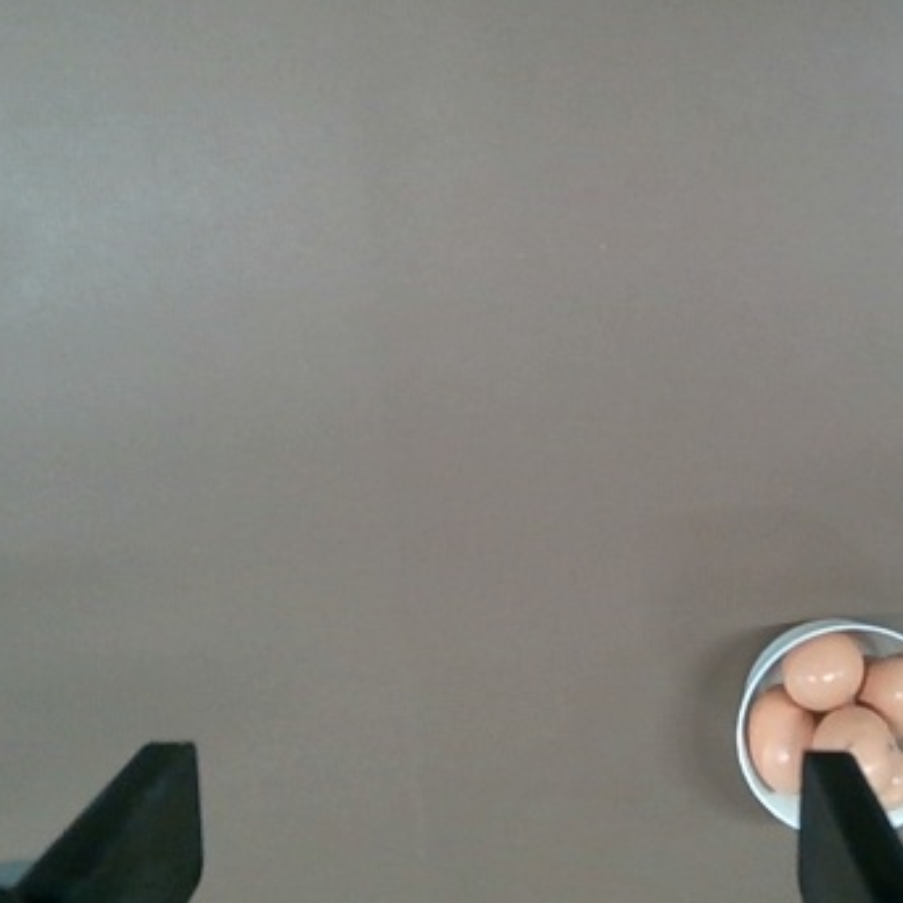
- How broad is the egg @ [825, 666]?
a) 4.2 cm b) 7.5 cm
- a
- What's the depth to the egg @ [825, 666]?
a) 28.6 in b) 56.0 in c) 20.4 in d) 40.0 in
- c
